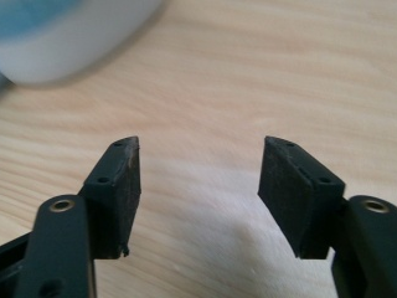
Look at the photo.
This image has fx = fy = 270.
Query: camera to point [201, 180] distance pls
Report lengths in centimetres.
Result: 13.9
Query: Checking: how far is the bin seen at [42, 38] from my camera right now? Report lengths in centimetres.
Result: 15.0
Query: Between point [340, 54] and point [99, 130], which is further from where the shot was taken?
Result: point [340, 54]
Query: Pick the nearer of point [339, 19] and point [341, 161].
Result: point [341, 161]
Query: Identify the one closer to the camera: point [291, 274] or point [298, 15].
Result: point [291, 274]
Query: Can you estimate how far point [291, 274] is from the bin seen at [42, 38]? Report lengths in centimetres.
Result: 17.7
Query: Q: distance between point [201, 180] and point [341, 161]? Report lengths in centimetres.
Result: 7.4
